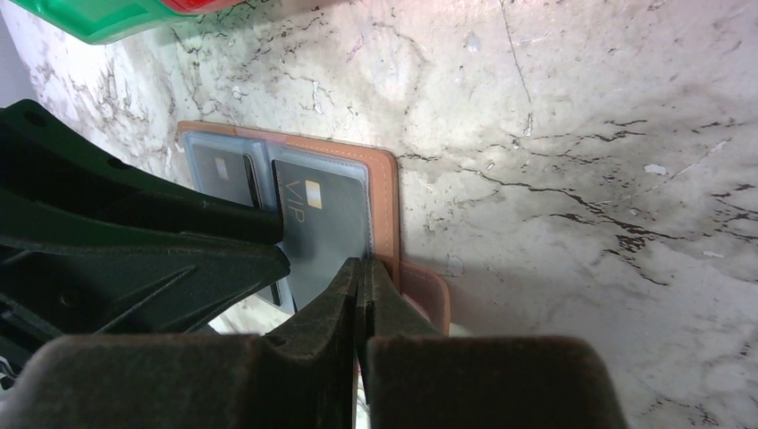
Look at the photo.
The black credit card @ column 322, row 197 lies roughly 1.3 inches from the fingertips.
